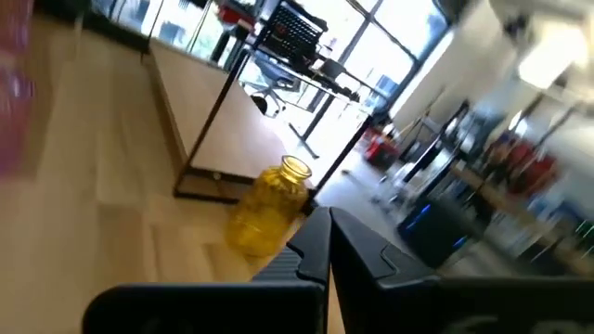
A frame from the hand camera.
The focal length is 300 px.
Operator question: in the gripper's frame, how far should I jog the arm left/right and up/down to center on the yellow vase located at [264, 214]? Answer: 5.0cm left / 10.0cm down
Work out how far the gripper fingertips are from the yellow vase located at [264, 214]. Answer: 21.0cm
